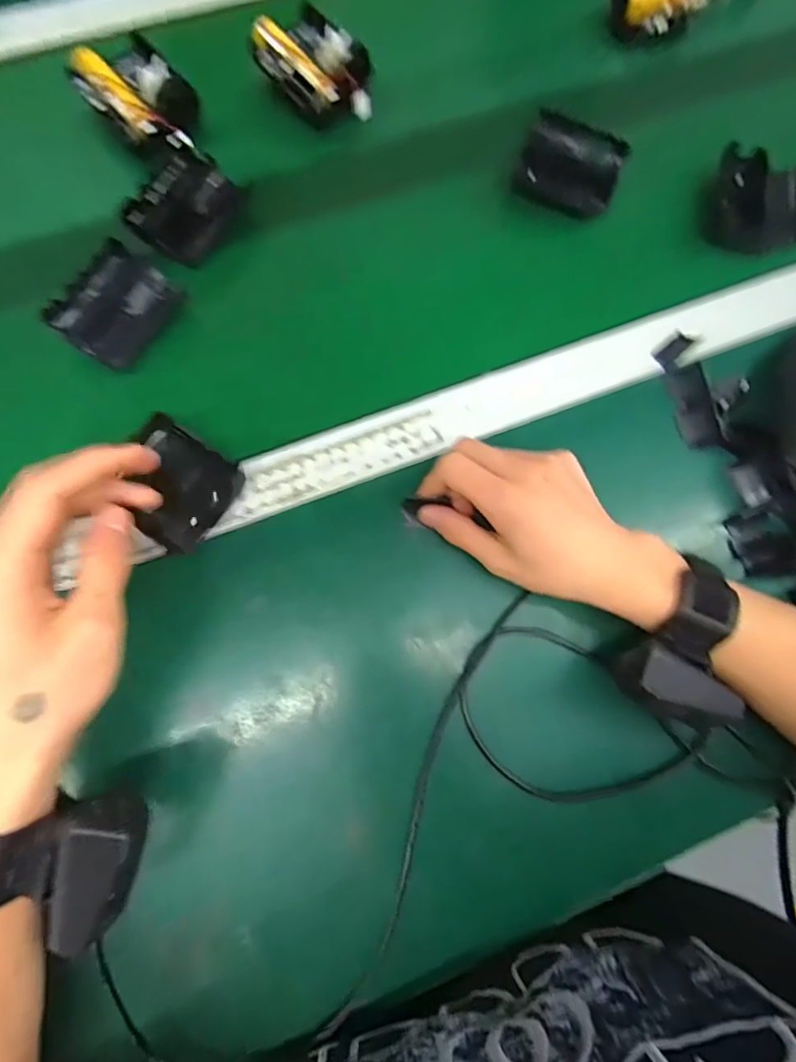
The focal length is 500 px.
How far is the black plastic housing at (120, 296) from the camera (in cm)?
36.3
